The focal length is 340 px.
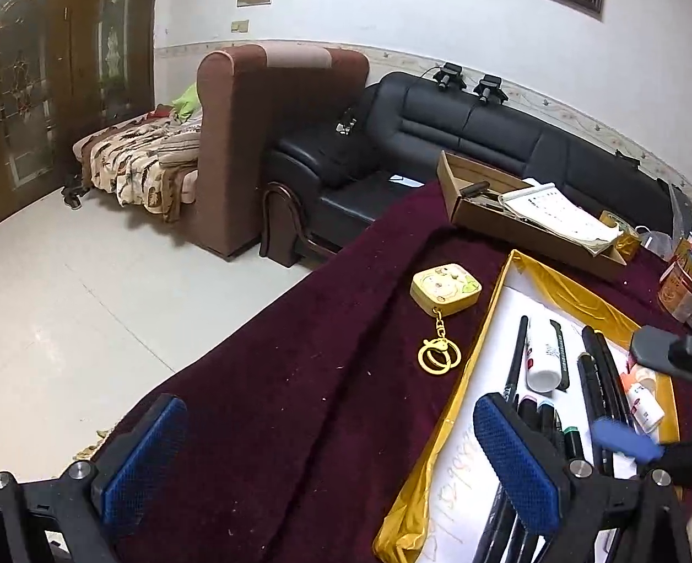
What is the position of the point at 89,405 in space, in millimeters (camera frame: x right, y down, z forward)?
(-847, 399, 836)

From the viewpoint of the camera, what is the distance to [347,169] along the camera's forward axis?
1.306 meters

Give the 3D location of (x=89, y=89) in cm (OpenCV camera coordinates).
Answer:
(-201.5, -159.0, 181.4)

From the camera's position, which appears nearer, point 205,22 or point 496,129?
point 496,129

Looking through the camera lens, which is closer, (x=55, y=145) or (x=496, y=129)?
(x=496, y=129)

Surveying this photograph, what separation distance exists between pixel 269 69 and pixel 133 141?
1040mm

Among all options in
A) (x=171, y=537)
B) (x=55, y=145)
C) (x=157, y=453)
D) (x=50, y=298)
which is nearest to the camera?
(x=157, y=453)

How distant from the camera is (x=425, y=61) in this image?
4.921 ft

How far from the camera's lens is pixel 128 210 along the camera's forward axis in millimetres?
1733

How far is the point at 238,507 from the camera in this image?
13.4 cm

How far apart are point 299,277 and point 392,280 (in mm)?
1212

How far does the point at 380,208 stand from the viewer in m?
1.223

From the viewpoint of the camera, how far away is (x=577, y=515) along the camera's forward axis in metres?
0.047

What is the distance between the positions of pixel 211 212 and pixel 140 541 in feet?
4.571

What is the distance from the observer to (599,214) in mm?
1214

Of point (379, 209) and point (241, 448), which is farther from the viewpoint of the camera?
point (379, 209)

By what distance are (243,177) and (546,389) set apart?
1289mm

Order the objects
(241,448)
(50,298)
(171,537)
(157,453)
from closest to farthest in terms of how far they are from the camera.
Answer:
(157,453) < (171,537) < (241,448) < (50,298)

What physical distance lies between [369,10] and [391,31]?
0.626ft

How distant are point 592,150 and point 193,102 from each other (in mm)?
2185

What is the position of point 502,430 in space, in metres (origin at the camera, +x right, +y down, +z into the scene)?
(0.047, 0.044, 0.087)

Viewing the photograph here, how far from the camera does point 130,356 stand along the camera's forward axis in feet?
3.352

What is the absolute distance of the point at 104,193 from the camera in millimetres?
1873
